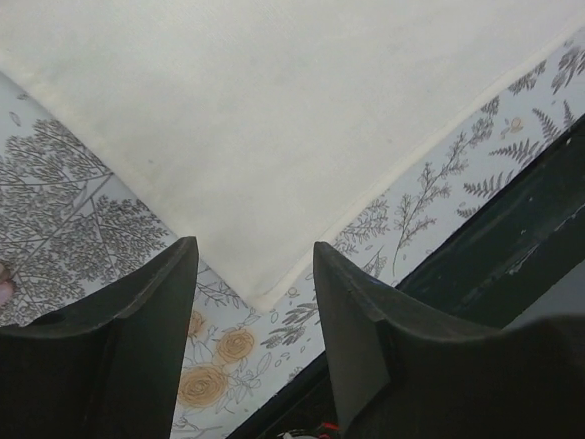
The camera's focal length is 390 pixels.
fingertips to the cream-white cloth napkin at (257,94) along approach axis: 0.108 m
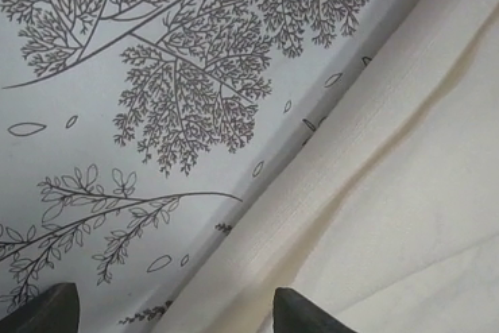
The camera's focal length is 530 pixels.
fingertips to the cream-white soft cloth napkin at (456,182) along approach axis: 0.071 m
